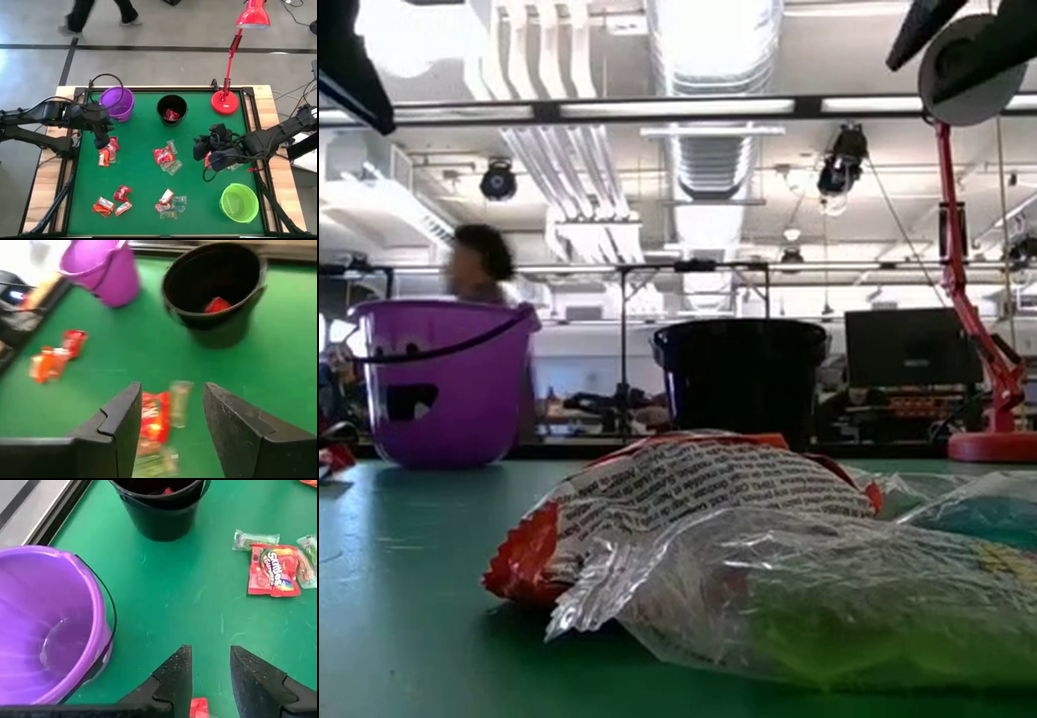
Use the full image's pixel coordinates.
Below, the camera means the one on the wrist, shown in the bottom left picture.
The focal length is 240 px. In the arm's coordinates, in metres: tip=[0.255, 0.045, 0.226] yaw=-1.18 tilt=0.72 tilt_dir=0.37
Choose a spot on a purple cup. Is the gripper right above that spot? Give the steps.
Purple cup: pixel (20, 623)
Going straight down, the gripper lands at: (197, 688)
Error right in the image ≈ -0.230 m
Error up in the image ≈ 0.079 m
Image right, in the arm's axes = (cos(yaw), sin(yaw)) = (cos(-1.18), sin(-1.18)) = (0.381, -0.925)
Image up, in the arm's axes = (-sin(yaw), cos(yaw)) = (0.925, 0.381)
Move = error right × image right + error up × image up = -0.230 × (0.381, -0.925) + 0.079 × (0.925, 0.381) = (-0.015, 0.243) m
Target = tip + move = (0.255, 0.045) + (-0.015, 0.243) = (0.240, 0.288) m
Length of the move = √((-0.015)² + 0.243²) = 0.243 m
Lined up (within 0.02 m)? 0.243 ≥ 0.02, so no
